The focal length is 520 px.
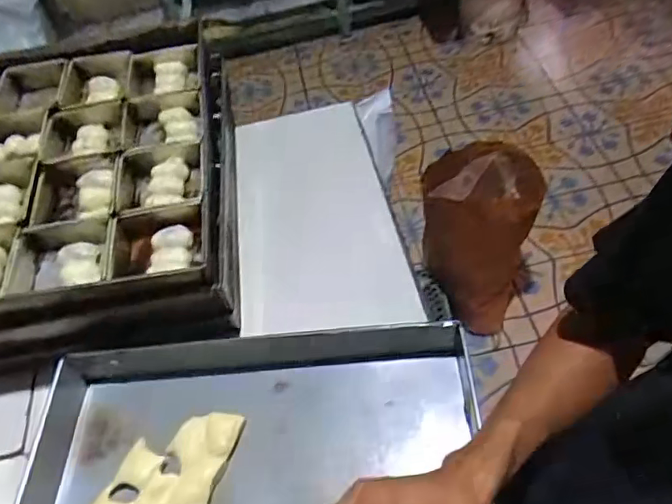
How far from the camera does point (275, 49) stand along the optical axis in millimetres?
2527

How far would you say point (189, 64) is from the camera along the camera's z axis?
0.831 meters

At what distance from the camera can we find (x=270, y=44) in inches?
99.53

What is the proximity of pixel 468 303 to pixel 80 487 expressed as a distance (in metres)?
1.189

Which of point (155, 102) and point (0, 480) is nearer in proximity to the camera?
point (0, 480)

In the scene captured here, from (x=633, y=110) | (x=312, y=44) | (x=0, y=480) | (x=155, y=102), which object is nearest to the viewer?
(x=0, y=480)

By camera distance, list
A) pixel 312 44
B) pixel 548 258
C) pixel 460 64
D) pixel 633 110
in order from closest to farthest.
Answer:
pixel 548 258 < pixel 633 110 < pixel 460 64 < pixel 312 44

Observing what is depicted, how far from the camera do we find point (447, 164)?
1.353 m

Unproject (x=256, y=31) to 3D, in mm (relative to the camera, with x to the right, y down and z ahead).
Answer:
(-386, -1081, 2555)

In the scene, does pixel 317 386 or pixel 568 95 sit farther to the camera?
pixel 568 95

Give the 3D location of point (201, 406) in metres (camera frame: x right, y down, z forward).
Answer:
(-0.155, 0.177, 0.600)

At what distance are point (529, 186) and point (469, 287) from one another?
13.96 inches

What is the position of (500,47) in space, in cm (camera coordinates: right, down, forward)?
(74.2, -92.3, 235.7)

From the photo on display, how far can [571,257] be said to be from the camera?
1680 millimetres

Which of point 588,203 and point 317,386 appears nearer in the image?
point 317,386

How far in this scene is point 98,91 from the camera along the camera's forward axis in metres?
0.820

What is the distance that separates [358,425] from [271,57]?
2299 millimetres

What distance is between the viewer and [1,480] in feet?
1.915

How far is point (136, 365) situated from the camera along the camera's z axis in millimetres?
620

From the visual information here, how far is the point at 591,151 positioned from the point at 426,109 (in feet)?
2.192

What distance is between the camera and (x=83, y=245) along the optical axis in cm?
61.9

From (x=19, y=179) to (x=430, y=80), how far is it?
1.917 m

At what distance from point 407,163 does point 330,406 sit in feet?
5.149
